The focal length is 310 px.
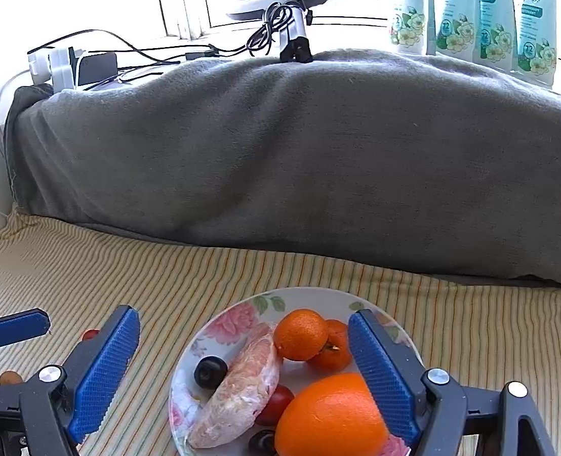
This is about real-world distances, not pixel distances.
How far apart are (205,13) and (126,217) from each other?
87.6 centimetres

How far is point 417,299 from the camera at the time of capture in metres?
0.260

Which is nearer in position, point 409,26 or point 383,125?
point 383,125

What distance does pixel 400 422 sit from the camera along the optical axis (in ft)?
0.223

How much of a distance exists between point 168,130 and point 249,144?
74mm

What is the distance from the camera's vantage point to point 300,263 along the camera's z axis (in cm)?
29.7

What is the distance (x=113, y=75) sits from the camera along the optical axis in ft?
1.123

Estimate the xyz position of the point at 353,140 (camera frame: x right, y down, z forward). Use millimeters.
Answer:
(57, -67, 230)

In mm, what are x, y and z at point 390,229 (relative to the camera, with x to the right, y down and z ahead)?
(100, 1, 271)

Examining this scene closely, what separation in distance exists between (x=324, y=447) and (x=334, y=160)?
0.203 m

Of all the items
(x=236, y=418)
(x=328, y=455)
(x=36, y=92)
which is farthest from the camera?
(x=36, y=92)

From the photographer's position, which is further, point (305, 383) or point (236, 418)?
point (305, 383)

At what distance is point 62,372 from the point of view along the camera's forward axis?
0.206 ft

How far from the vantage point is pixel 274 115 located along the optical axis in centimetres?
22.7

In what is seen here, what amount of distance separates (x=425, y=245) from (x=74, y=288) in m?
0.380

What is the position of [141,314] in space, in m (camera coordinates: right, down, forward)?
(-0.135, 0.085, 0.276)

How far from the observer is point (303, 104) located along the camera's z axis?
0.726 feet

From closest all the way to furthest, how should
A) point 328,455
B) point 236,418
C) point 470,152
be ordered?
point 328,455
point 236,418
point 470,152

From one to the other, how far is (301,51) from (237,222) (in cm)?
17.4

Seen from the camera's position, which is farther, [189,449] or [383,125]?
[383,125]

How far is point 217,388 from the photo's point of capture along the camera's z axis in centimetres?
17.4

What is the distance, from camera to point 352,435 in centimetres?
13.4

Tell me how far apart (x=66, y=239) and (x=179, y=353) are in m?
0.262
